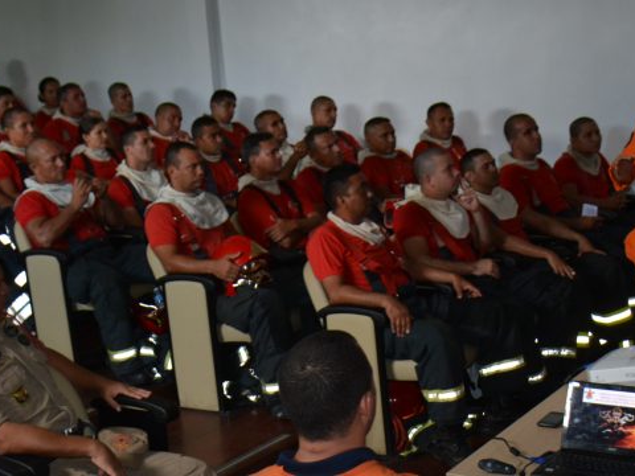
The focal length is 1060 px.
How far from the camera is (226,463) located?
4.00m

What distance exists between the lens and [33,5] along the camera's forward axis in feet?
30.1

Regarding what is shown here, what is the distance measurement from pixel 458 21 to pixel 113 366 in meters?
3.69

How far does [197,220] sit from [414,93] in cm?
309

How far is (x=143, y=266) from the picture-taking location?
5.08 meters

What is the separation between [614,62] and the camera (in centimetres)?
677

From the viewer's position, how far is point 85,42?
29.3 feet

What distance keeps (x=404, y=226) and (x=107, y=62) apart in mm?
4844

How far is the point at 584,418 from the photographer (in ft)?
9.08

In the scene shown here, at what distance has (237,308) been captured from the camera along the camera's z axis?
4398 millimetres

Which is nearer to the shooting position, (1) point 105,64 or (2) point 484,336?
(2) point 484,336

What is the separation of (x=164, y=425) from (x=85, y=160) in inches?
146

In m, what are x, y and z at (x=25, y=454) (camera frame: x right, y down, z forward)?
(-0.76, 0.56, 2.73)

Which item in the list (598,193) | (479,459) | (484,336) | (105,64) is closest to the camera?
(479,459)

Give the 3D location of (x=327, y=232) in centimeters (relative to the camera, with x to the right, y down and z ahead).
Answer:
(4, -2, 425)

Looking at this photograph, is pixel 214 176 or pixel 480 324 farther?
pixel 214 176

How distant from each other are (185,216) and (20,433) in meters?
2.25

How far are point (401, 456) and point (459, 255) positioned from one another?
115 centimetres

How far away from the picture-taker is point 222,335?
14.9ft

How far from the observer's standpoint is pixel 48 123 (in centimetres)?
846

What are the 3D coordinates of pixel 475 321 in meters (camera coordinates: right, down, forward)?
(0.64, 0.34, 4.30)

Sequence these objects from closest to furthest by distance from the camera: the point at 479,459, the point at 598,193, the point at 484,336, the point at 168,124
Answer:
1. the point at 479,459
2. the point at 484,336
3. the point at 598,193
4. the point at 168,124
